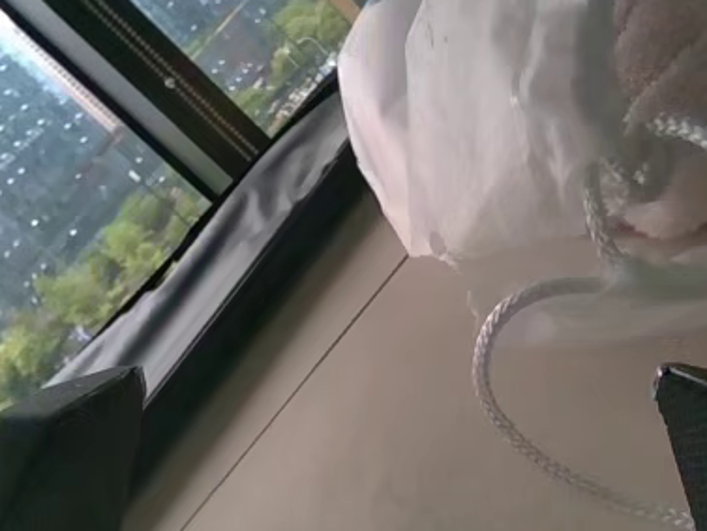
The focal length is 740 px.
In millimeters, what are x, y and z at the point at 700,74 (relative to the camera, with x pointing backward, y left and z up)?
(-150, -68, 37)

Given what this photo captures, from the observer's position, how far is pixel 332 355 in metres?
0.351

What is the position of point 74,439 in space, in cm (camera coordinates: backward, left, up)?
(-7.5, 2.9, -1.8)

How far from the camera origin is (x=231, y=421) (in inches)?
15.44

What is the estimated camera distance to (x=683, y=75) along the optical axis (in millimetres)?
150

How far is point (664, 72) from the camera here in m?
0.151

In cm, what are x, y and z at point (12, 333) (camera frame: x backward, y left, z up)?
(-135.5, 63.6, -12.6)

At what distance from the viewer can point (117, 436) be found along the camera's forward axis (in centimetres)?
8.8

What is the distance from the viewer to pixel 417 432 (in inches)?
8.49

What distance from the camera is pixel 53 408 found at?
0.076 meters

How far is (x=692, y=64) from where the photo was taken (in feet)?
0.495

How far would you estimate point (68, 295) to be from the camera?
1401 millimetres
